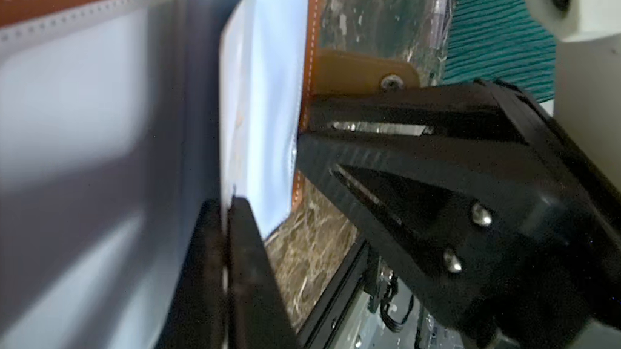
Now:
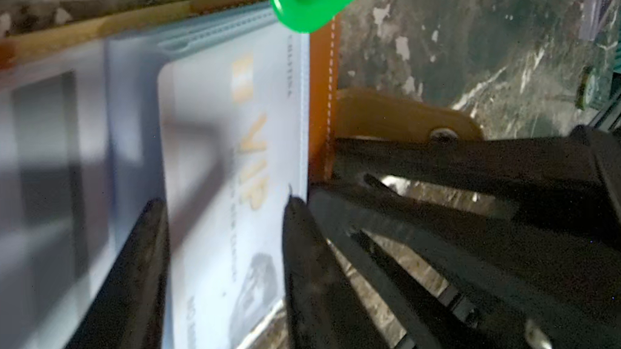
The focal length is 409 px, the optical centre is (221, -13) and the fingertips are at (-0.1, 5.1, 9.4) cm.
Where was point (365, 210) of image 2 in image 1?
[349, 145]
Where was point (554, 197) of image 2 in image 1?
[471, 120]
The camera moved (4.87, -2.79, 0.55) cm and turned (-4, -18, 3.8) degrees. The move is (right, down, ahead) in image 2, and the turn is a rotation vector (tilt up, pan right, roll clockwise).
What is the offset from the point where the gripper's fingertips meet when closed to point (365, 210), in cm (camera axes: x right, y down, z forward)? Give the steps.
Match in image 1: (349, 145)
Lens distortion: small
Without the rotation = (349, 145) rotated by (4, 18, -3.8) degrees = (517, 122)
Disparity in x = 517 - 365 = 152 px
Pixels from centre = 517 - 221 = 296 px
Depth = (focal length * move right - pixels from centre * move ahead) / disparity = (409 * 4.87 - 296 * 0.55) / 152 = (1991.83 - 162.8) / 152 = 1829.03 / 152 = 12.0 cm
Right of the camera ~ 4.3 cm
Down from the camera ~ 6.1 cm
Offset = (right, down, depth) - fingertips = (4.3, 6.1, 12.0) - (-0.1, 5.1, 9.4) = (4.4, 1.0, 2.6) cm
Is that point where the fingertips would close? no
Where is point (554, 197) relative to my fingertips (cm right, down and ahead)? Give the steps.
Match in image 1: (471, 120)
Lens distortion: small
Without the rotation = (471, 120) rotated by (4, 18, -3.8) degrees = (700, 98)
Disparity in x = 700 - 554 = 146 px
Pixels from centre = 700 - 221 = 479 px
Depth = (focal length * move right - pixels from centre * move ahead) / disparity = (409 * 4.87 - 479 * 0.55) / 146 = (1991.83 - 263.45) / 146 = 1728.38 / 146 = 11.8 cm
Right of the camera ~ 9.7 cm
Down from the camera ~ 5.7 cm
Offset = (right, down, depth) - fingertips = (9.7, 5.7, 11.8) - (-0.1, 5.1, 9.4) = (9.8, 0.6, 2.4) cm
Is that point where the fingertips would close? no
